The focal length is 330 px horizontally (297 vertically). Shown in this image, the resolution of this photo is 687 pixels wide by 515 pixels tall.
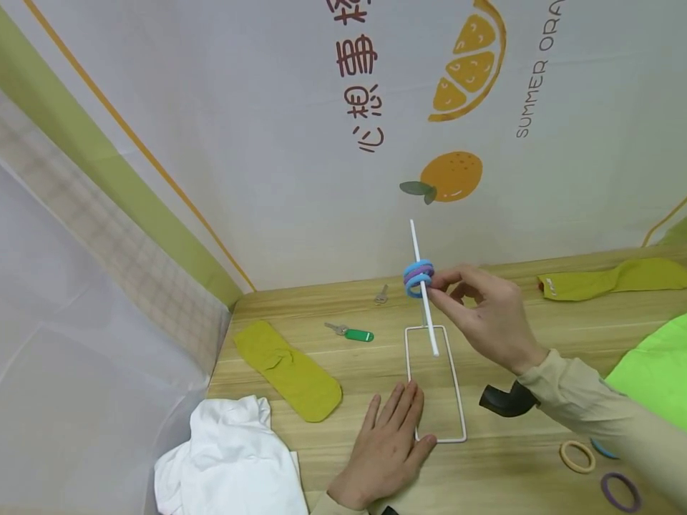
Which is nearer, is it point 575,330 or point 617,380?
point 617,380

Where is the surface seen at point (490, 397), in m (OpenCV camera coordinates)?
(0.159, 0.168, 0.350)

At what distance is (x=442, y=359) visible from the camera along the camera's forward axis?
0.57 meters

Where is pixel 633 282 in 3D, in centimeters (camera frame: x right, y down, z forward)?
(53.2, 5.0, 58.1)

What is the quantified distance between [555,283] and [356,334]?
0.40 metres

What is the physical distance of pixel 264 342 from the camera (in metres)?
0.66

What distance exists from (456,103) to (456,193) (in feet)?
0.54

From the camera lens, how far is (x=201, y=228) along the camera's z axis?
541 mm

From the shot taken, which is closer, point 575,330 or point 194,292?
point 575,330

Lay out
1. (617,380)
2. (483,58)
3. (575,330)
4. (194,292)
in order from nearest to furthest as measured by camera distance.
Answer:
1. (483,58)
2. (617,380)
3. (575,330)
4. (194,292)

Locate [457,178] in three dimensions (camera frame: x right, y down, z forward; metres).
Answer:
(0.175, -0.135, 0.505)

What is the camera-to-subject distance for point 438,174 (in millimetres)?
497

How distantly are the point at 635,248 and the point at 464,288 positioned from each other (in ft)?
1.70

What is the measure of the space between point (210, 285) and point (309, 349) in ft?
0.75

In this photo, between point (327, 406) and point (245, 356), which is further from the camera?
point (245, 356)

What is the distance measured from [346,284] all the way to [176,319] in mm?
339

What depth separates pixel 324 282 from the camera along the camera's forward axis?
757mm

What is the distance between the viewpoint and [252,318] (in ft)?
2.36

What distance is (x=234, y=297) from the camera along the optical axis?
75.5 centimetres

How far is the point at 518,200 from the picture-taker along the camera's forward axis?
1.889 feet

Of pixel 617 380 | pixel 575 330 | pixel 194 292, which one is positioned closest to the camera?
pixel 617 380

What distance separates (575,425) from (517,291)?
14.9cm

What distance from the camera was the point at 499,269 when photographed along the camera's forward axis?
687mm
